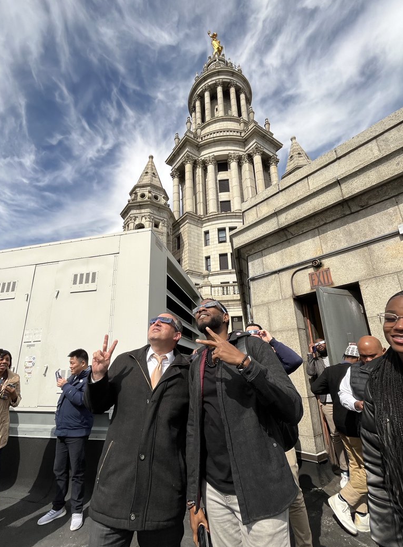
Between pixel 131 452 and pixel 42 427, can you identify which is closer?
pixel 131 452

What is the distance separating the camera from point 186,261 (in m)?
31.1

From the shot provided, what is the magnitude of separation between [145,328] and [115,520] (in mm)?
5083

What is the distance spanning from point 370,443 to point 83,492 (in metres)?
4.54

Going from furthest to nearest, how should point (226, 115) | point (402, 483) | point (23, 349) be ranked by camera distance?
point (226, 115) → point (23, 349) → point (402, 483)

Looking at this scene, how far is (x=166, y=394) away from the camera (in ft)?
6.84

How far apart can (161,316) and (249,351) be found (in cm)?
95

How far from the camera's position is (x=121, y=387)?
219cm

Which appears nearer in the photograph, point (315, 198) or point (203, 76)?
point (315, 198)

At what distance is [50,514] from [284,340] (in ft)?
16.4

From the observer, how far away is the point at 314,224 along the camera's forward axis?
5460 mm

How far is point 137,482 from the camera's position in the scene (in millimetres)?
1777

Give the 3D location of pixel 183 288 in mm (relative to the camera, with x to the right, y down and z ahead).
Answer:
(-932, 831, 13197)

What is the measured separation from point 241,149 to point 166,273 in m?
34.2

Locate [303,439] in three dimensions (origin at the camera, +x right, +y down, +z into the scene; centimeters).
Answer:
(193, 314, 468)

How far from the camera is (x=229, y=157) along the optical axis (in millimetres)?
36469

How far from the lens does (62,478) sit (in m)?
3.95

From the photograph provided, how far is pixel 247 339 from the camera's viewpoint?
216 centimetres

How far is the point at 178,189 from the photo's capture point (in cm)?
3876

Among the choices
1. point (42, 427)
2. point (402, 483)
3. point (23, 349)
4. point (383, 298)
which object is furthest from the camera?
point (23, 349)

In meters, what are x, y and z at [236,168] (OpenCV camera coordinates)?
(4.65, -13.97, 35.65)

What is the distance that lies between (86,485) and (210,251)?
28.6 metres

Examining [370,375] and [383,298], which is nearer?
[370,375]
